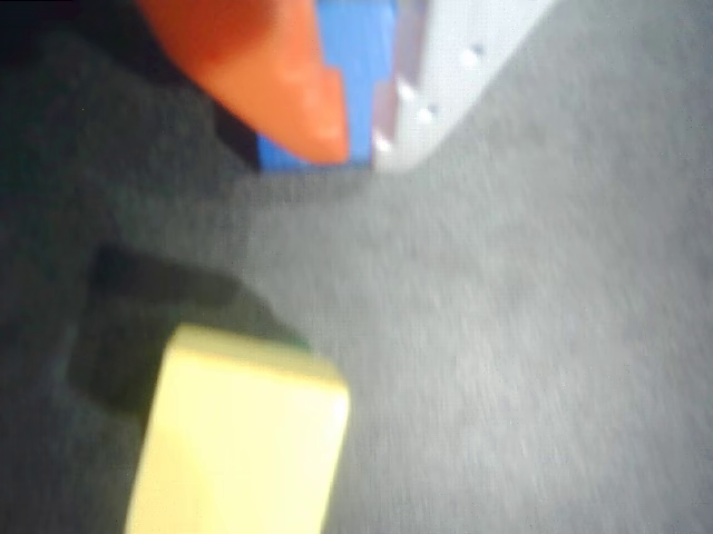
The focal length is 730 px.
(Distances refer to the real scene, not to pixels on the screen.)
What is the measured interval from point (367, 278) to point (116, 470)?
1.99 inches

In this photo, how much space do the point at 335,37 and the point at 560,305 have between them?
57 mm

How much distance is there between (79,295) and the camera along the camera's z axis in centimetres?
11.5

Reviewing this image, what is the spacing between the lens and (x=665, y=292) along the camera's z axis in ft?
0.389

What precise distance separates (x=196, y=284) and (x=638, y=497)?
3.18 inches

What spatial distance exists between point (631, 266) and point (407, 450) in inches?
1.86

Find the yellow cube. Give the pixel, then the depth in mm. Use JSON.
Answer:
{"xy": [240, 446], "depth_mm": 83}

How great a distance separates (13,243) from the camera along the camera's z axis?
11.6 cm

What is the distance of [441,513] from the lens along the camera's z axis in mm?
116

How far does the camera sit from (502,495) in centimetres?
11.7

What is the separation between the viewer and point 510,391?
0.386 ft

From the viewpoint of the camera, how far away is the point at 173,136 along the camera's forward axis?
11.8 cm

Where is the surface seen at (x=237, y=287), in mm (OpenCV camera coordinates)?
(-23, 4, 117)

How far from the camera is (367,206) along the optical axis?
118mm

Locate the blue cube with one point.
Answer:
[357,67]

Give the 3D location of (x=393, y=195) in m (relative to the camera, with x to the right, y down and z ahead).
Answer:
(0.002, -0.011, 0.118)
